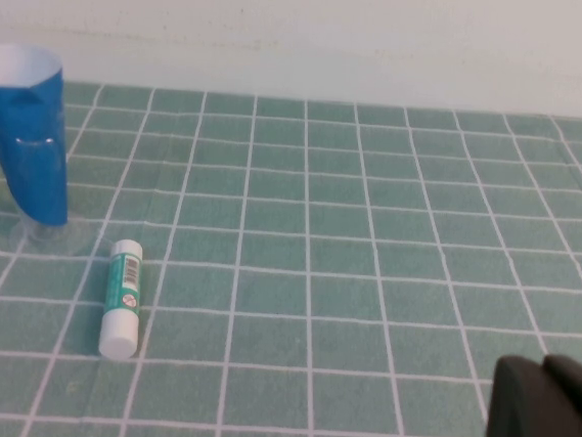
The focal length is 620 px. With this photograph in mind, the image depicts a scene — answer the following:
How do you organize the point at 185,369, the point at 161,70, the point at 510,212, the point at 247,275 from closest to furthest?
the point at 185,369 → the point at 247,275 → the point at 510,212 → the point at 161,70

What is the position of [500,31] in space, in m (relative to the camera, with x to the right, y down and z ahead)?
(0.202, -0.180, 0.605)

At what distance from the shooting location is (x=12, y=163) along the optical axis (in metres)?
0.388

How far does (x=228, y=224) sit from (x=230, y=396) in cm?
15.5

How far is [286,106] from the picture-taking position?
0.625 metres

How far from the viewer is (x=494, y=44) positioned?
0.614 m

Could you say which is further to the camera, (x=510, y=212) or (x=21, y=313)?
(x=510, y=212)

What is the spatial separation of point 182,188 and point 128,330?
16.9 cm

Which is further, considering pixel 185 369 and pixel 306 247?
pixel 306 247

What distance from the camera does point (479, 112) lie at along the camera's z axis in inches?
25.92

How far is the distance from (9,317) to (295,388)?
0.601ft

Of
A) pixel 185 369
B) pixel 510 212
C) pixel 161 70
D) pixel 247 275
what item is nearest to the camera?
pixel 185 369

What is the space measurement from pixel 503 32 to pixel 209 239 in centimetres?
36.0

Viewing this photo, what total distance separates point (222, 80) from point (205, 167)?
138mm

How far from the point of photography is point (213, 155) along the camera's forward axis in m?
0.547

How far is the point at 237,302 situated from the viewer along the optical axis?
415 millimetres

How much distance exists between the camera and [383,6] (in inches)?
23.01

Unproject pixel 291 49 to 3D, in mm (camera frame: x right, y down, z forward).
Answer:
(0, -166, 610)

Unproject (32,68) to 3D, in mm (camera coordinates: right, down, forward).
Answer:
(-157, -91, 377)

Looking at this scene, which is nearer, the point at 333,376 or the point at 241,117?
the point at 333,376

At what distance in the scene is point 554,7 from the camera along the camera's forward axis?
23.27 inches

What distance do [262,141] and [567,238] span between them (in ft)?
0.898

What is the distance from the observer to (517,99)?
656 millimetres
